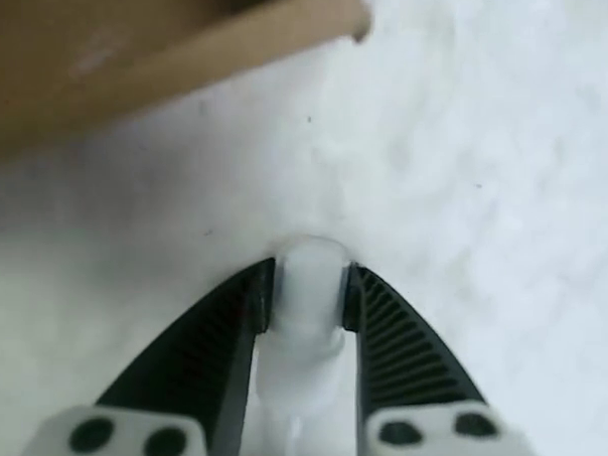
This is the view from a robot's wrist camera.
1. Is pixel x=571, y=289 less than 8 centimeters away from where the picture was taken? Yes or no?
no
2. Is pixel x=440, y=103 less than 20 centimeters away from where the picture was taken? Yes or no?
yes
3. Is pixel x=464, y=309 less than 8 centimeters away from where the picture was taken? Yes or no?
no
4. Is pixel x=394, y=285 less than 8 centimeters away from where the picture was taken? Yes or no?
no
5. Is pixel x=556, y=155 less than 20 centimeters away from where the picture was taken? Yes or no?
yes
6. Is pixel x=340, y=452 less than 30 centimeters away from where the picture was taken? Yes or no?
yes
